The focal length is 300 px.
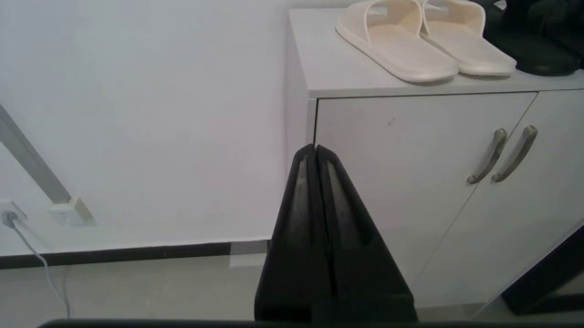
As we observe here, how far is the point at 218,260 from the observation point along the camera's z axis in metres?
0.85

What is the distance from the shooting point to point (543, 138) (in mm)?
337

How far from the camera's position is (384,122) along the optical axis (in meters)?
0.29

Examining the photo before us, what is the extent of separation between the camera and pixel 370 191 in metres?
0.36

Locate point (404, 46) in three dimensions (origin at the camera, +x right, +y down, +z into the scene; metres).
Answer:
(0.117, -0.123, 0.299)

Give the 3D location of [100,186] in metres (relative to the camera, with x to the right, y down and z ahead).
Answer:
(-0.410, 0.041, 0.643)

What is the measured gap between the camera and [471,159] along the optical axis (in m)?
0.34

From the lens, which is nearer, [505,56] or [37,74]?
[505,56]

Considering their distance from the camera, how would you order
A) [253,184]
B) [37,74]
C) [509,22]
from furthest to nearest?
[253,184]
[37,74]
[509,22]

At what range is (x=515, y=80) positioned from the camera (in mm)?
287

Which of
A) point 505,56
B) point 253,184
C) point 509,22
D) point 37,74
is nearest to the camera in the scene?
point 505,56

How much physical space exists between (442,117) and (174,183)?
552mm

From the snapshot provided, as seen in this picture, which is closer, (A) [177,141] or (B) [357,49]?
(B) [357,49]

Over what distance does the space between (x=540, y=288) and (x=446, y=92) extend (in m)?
0.69

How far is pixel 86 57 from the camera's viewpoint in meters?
0.46

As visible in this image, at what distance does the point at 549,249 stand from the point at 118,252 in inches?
38.44

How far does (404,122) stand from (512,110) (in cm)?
11.8

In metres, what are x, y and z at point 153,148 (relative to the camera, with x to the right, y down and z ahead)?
(-0.270, -0.037, 0.592)

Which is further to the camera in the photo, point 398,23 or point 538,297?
point 538,297

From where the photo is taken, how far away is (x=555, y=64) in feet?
0.95

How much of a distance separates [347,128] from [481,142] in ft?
0.54

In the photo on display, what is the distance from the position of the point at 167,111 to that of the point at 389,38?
40.0cm

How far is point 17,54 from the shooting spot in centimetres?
45.1
